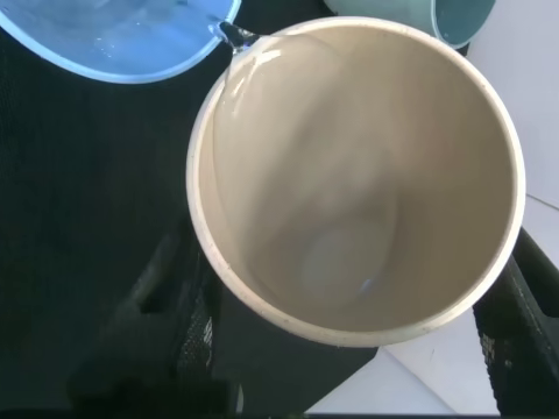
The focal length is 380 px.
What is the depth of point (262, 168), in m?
0.112
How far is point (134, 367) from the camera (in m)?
0.065
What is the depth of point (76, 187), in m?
0.216
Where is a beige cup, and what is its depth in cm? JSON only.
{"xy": [358, 207], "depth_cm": 12.7}
